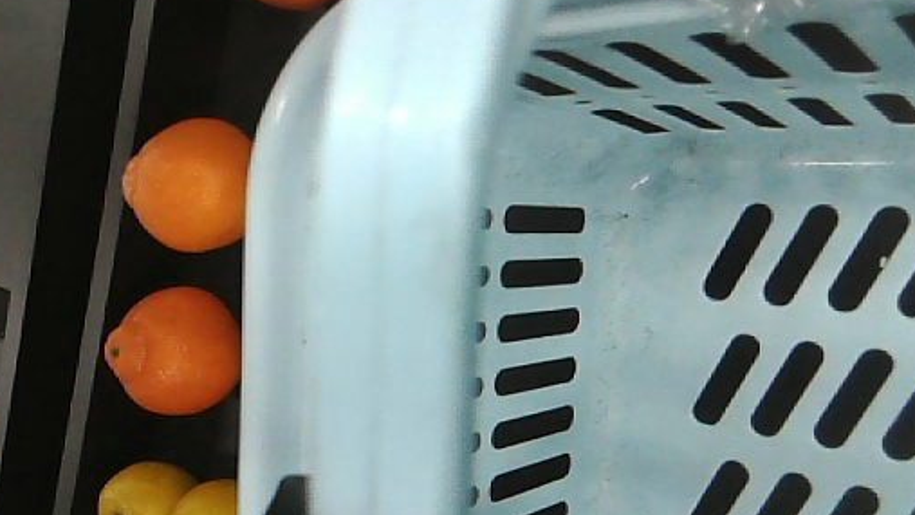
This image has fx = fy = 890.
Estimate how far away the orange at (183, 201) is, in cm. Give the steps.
Actual size ≈ 9.1 cm
Edge pixels: (179, 250), (191, 119)
Size in pixels = √((191 - 179)² + (250 - 119)²) = 132 px
Depth = focal length × actual size / size in pixels = 890 × 9.1 / 132 = 61.4 cm
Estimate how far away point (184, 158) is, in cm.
60.0
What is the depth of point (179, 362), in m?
0.623
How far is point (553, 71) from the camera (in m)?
0.223
